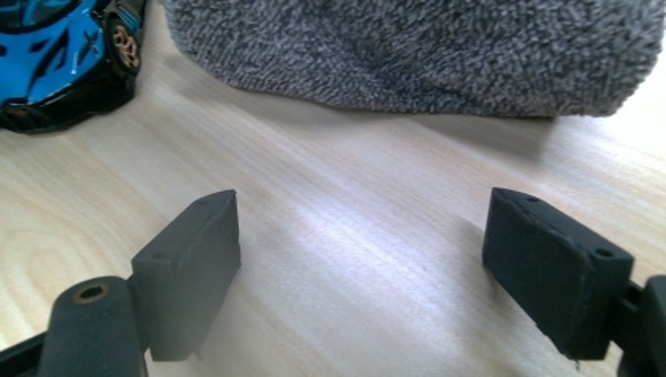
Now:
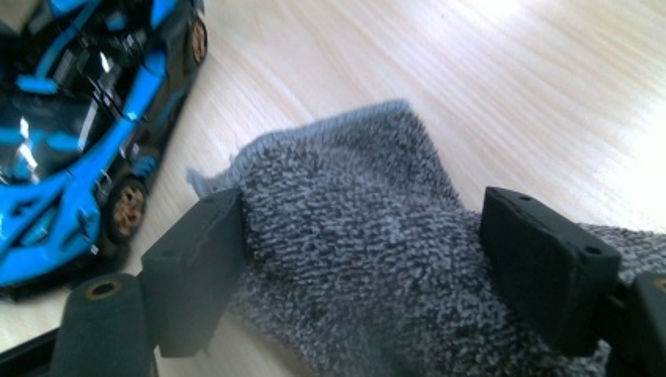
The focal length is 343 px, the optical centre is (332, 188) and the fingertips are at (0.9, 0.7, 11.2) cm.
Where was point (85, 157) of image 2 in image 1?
[77, 5]
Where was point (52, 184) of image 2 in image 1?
[57, 28]
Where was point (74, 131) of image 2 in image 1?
out of view
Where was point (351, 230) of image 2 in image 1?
out of view
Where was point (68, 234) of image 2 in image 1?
[80, 51]
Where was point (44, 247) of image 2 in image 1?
[64, 67]
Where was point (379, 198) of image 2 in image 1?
out of view
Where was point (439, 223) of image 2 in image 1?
out of view
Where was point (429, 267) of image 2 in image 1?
out of view
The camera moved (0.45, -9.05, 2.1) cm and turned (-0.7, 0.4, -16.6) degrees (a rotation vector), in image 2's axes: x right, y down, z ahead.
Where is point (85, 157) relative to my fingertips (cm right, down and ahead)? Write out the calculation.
Match in image 1: (77, 5)
Lens distortion: small
With the camera's turn undone = (77, 5) rotated by (0.7, -0.4, 16.6) degrees = (136, -68)
Shift in y = -68 - 157 = -225 px
Pixels from centre = -68 - 188 = -256 px
Depth = (focal length * move down - pixels from centre * move ahead) / shift = (343 * (-9.05) - (-256) * 2.1) / (-225) = (-3104.15 - (-537.6)) / (-225) = -2566.55 / (-225) = 11.4 cm
Right of the camera = (x - centre x) * depth / focal length = (85 - 332) * 11.4 / 343 = -8.2 cm
Down from the camera = (y - centre y) * depth / focal length = (157 - 188) * 11.4 / 343 = -1.0 cm
From the fingertips = (right, down, depth) - fingertips = (-8.2, -1.0, 11.4) - (0.9, 0.7, 11.2) = (-9.1, -1.7, 0.2) cm
Is that point where the fingertips would close? no
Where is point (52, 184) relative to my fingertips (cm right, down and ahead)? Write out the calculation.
Match in image 1: (57, 28)
Lens distortion: small
With the camera's turn undone = (57, 28) rotated by (0.7, -0.4, 16.6) degrees = (110, -51)
Shift in y = -51 - 184 = -235 px
Pixels from centre = -51 - 188 = -239 px
Depth = (focal length * move down - pixels from centre * move ahead) / shift = (343 * (-9.05) - (-239) * 2.1) / (-235) = (-3104.15 - (-501.9)) / (-235) = -2602.25 / (-235) = 11.1 cm
Right of the camera = (x - centre x) * depth / focal length = (52 - 332) * 11.1 / 343 = -9.1 cm
Down from the camera = (y - centre y) * depth / focal length = (184 - 188) * 11.1 / 343 = -0.1 cm
From the fingertips = (right, down, depth) - fingertips = (-9.1, -0.1, 11.1) - (0.9, 0.7, 11.2) = (-10.0, -0.8, -0.1) cm
Is that point where the fingertips would close? no
